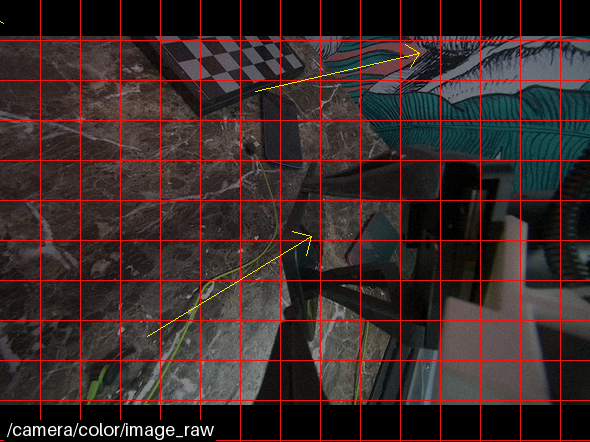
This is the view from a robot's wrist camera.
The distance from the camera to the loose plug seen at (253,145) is thirty-three centimetres.
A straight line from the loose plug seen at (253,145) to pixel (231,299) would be twenty-two centimetres long.
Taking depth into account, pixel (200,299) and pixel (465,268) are twenty-three centimetres apart.
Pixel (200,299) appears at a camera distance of twenty-three centimetres.
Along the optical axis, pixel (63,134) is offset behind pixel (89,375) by five centimetres.
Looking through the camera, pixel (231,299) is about twenty-four centimetres away.
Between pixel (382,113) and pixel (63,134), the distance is sixty-six centimetres.
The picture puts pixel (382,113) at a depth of fifty-nine centimetres.
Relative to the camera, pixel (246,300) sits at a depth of twenty-five centimetres.
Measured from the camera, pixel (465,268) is eleven centimetres away.
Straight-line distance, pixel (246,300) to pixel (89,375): fourteen centimetres.
